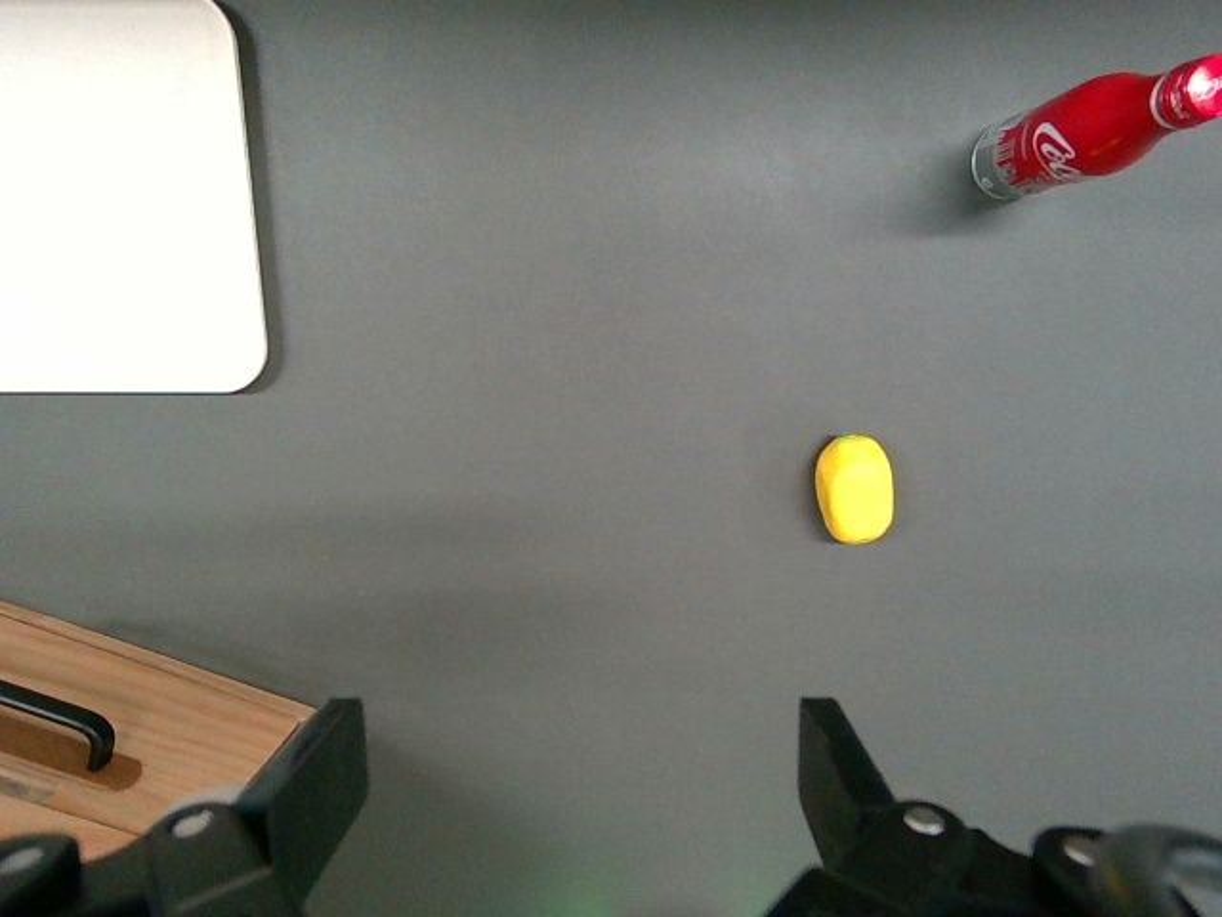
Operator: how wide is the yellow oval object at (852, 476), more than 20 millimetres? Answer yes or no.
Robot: yes
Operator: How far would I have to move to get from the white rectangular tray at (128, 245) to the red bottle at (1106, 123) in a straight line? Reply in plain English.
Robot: I'd say 610 millimetres.
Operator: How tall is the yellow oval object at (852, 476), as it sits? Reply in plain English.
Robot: It's 42 millimetres tall.
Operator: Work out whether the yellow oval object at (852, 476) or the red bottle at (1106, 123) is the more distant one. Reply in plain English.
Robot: That would be the yellow oval object.
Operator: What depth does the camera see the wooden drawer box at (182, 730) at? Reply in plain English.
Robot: The wooden drawer box at (182, 730) sits about 527 millimetres away.
